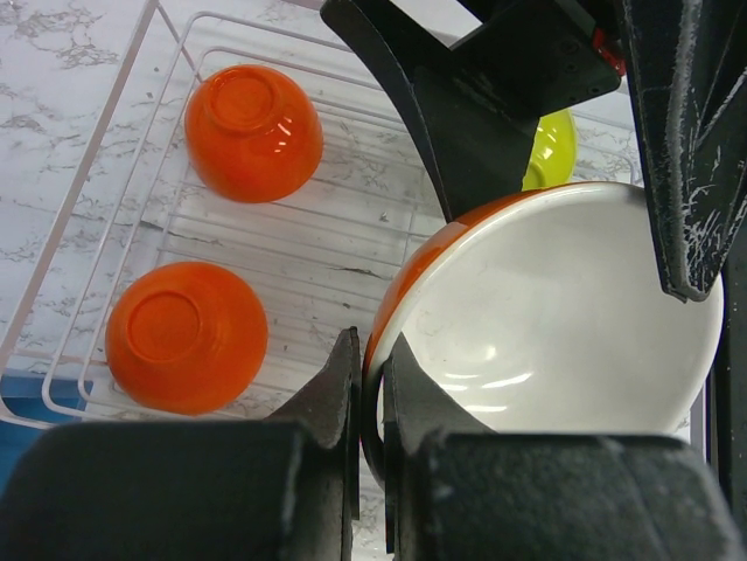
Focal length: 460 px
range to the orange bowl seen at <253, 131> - 32 cm
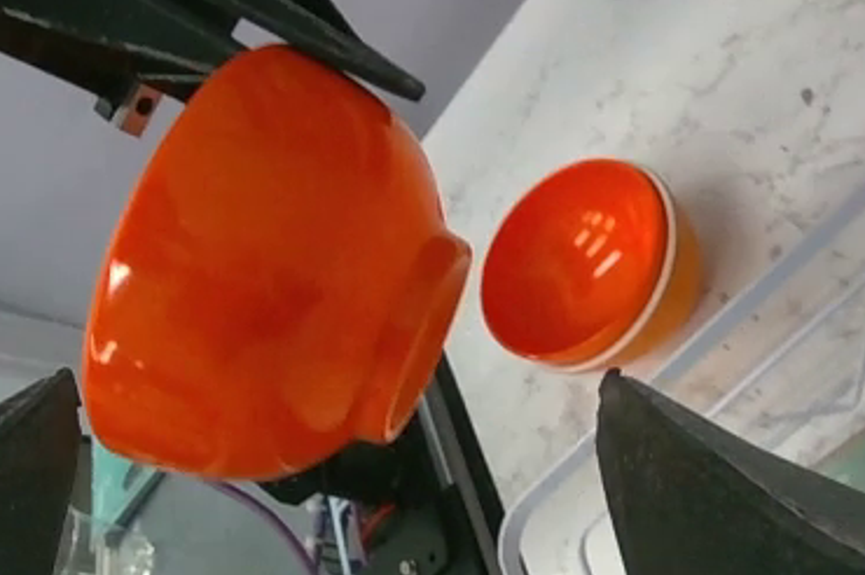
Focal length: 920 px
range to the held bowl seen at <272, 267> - 18 cm
